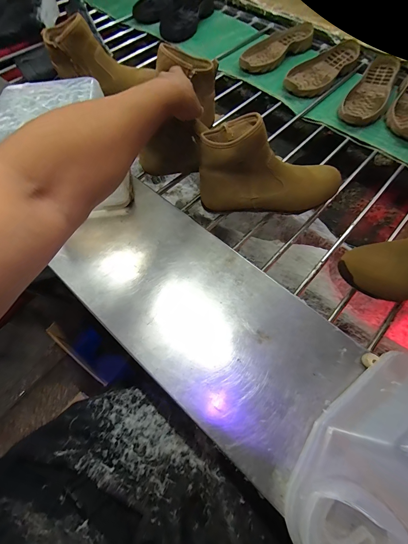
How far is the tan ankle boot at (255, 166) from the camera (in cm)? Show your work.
Edge pixels: (199, 173), (340, 174)
Real size ≈ 26.5 cm
Size in the image = √((340 − 199)² + (174 − 173)²) = 141 px
Focal length ≈ 260 px
Depth = focal length × real size ÷ size in the image = 260 × 26.5 ÷ 141 = 48.9 cm
